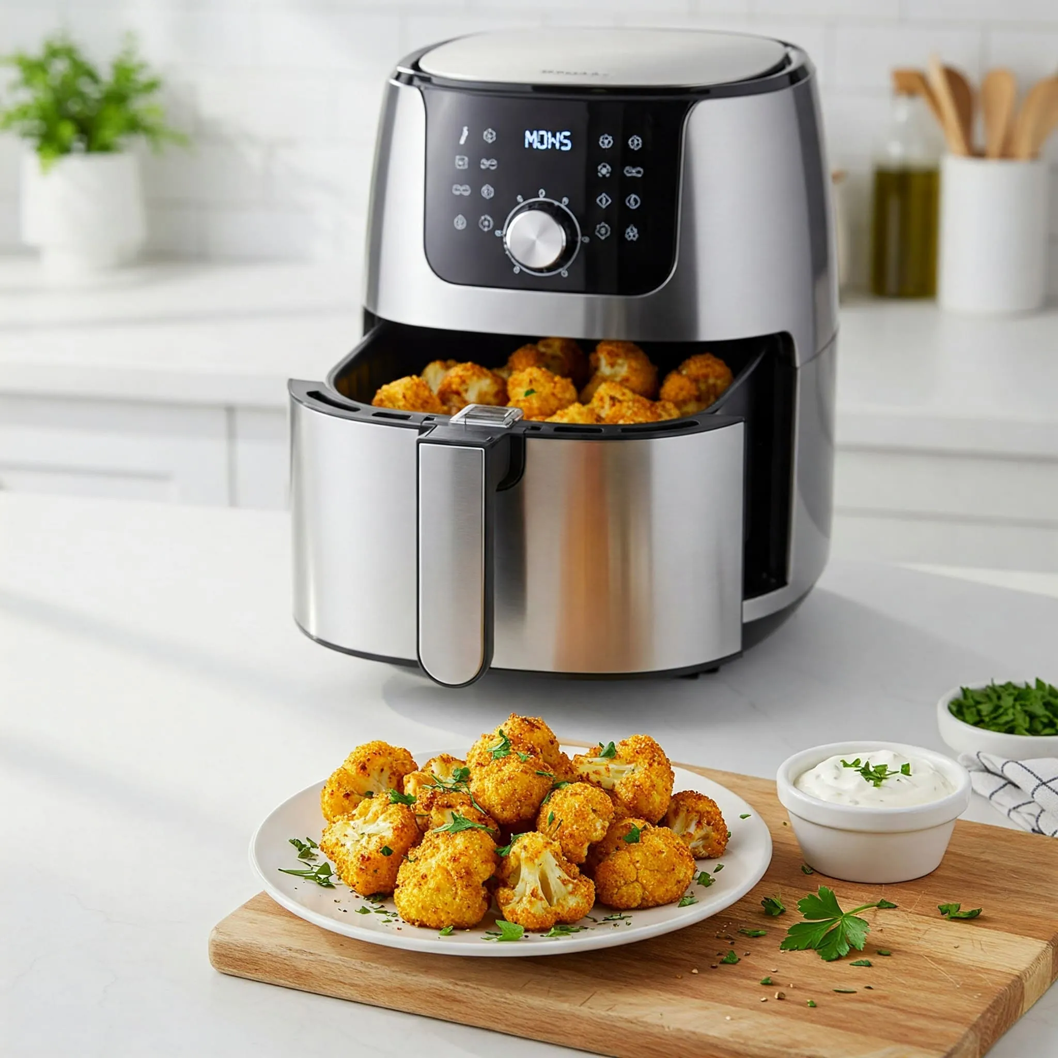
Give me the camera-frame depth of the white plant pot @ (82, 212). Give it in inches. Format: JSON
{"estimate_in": 98.5}
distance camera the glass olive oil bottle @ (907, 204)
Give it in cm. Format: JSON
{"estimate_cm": 238.5}
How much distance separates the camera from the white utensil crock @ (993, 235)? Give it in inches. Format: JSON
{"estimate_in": 90.9}
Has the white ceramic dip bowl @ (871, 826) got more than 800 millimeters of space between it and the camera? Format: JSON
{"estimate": true}
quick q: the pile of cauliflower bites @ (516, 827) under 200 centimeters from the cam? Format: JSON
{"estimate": true}
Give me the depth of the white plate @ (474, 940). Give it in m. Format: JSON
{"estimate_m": 1.165}
